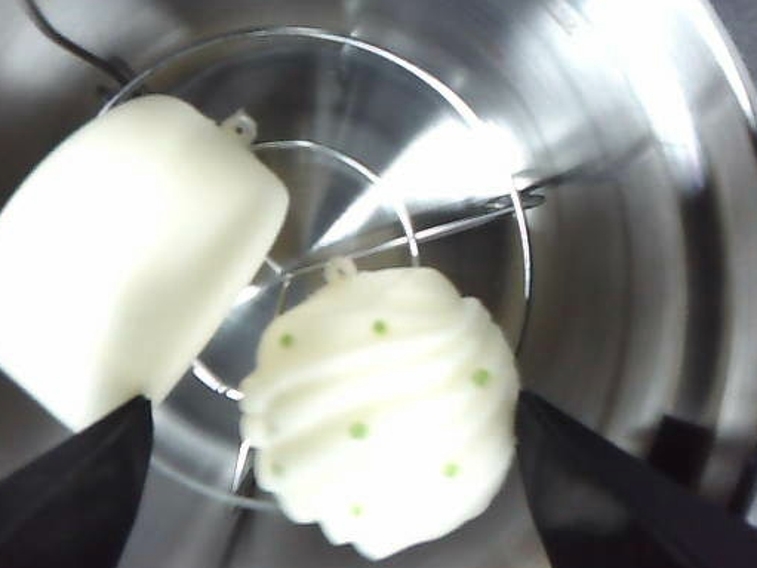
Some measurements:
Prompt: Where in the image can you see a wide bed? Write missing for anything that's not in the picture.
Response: missing

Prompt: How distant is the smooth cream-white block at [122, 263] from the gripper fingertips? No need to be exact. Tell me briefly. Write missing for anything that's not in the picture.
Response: 0.05 meters in a straight line.

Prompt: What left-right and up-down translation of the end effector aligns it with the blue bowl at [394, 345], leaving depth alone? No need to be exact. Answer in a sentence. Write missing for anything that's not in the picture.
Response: missing

